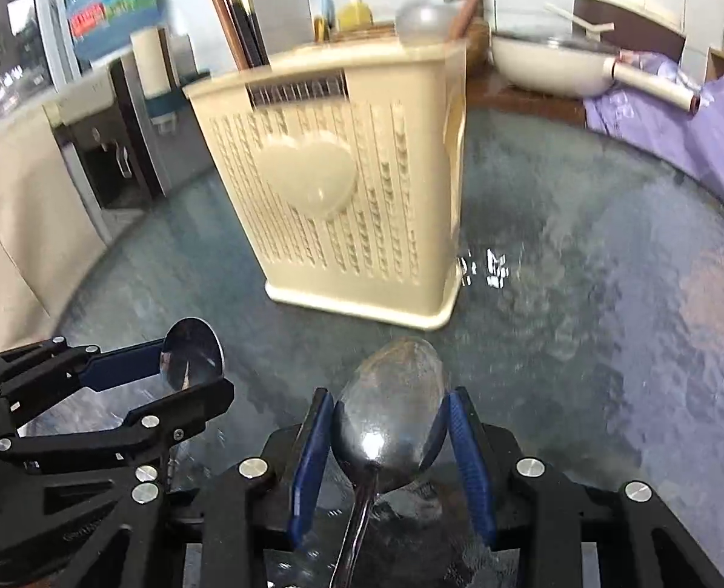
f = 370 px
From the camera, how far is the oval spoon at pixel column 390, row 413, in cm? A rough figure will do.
12 centimetres.
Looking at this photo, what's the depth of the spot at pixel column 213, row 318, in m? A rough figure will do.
The camera is 0.26 metres from the spot at pixel column 213, row 318.
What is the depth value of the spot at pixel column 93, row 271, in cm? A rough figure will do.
Somewhere near 36 centimetres.
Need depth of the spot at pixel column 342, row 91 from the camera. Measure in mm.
139 millimetres, roughly.
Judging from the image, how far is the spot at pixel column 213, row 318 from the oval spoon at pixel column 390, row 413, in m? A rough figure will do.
Approximately 0.19 metres.
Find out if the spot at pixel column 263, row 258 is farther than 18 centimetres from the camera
yes
